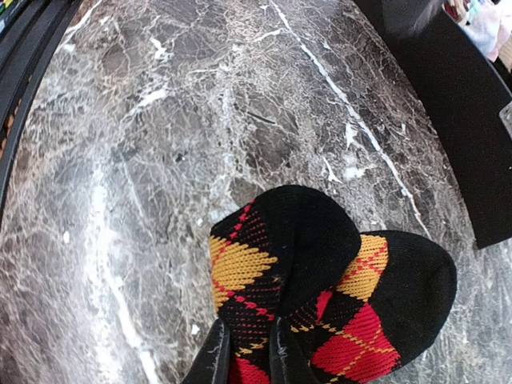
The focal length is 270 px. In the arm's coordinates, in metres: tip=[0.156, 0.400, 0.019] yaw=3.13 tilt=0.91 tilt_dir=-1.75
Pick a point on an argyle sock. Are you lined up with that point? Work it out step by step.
Argyle sock: pixel (283, 251)
Going straight down, the gripper lands at: (242, 329)
Error right in the picture ≈ 0.008 m
Error up in the picture ≈ 0.026 m
Picture right, in the arm's axes = (cos(yaw), sin(yaw)) = (cos(3.13), sin(3.13)) = (-1.000, 0.012)
Picture up, in the arm's axes = (-sin(yaw), cos(yaw)) = (-0.012, -1.000)
Move = error right · picture right + error up · picture up = 0.008 · (-1.000, 0.012) + 0.026 · (-0.012, -1.000) = (-0.008, -0.026) m
Target = tip + move = (0.156, 0.400) + (-0.008, -0.026) = (0.148, 0.374) m
Length of the move = √((-0.008)² + (-0.026)²) = 0.027 m
Lined up (within 0.02 m)? 0.027 ≥ 0.02, so no
